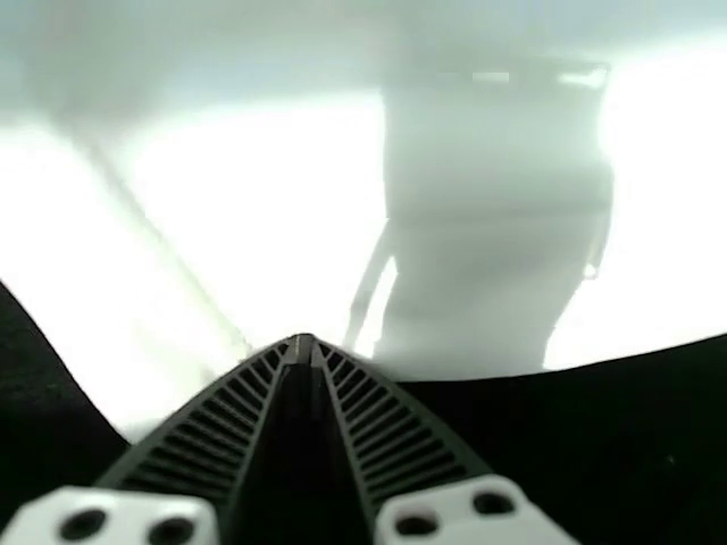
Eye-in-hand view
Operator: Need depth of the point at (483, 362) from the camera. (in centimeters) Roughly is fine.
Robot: 17
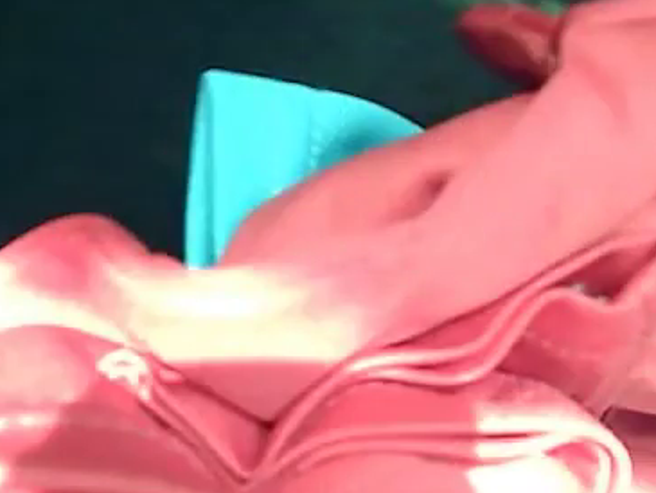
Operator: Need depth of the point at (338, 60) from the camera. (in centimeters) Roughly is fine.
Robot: 18
